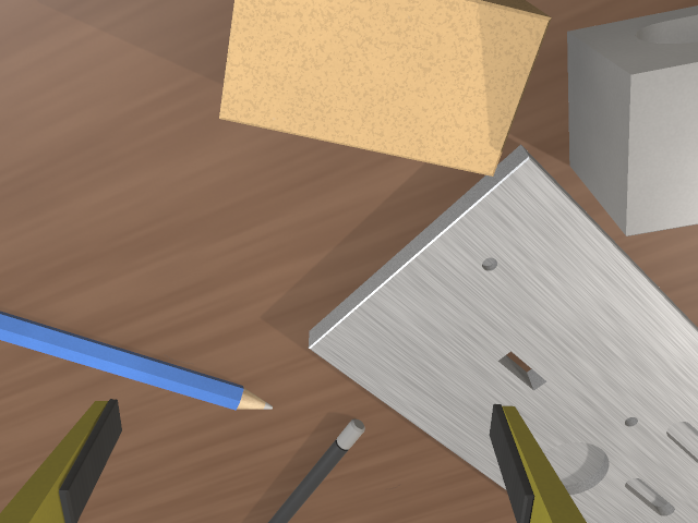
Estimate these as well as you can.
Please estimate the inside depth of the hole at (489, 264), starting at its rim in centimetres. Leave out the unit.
0.3

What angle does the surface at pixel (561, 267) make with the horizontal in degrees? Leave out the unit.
0

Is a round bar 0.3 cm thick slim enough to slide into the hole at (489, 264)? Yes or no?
Yes

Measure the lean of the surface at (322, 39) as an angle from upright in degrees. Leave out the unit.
90

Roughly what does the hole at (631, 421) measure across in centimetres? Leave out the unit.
0.5

